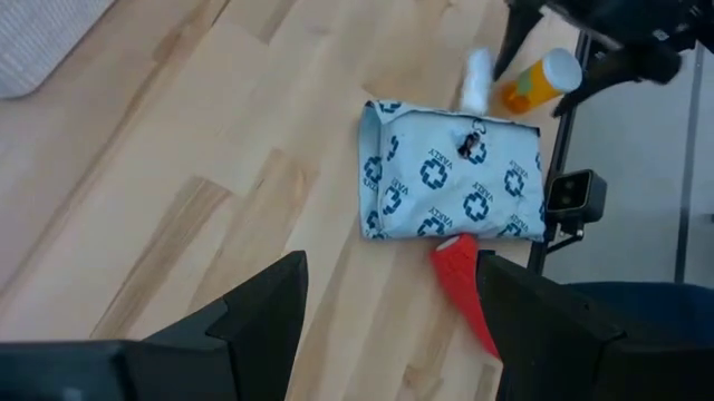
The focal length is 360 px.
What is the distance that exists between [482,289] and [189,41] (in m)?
0.306

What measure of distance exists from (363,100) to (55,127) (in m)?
0.244

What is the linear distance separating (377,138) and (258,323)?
28.1 centimetres

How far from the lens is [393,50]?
37.8cm

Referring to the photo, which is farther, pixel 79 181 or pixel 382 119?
pixel 382 119

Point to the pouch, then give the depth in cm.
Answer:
(453, 177), 31.6 cm

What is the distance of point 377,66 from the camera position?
0.367 m

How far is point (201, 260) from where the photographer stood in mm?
273

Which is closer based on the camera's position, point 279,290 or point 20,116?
point 279,290

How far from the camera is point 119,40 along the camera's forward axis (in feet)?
0.900

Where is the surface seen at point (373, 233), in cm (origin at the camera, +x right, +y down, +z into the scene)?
(1.1, 2.5, 31.3)

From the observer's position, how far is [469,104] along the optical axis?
0.387 meters

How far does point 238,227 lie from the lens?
0.941ft

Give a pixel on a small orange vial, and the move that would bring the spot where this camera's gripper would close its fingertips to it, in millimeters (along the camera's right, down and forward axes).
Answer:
(524, 90), offset (173, -147, 291)

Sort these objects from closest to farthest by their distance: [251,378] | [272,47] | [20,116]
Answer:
1. [251,378]
2. [20,116]
3. [272,47]

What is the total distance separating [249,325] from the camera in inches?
2.51

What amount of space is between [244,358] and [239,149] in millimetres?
259

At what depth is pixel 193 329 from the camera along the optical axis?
61 mm

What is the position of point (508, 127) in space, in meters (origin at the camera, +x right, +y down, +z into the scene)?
(0.145, -0.076, 0.352)
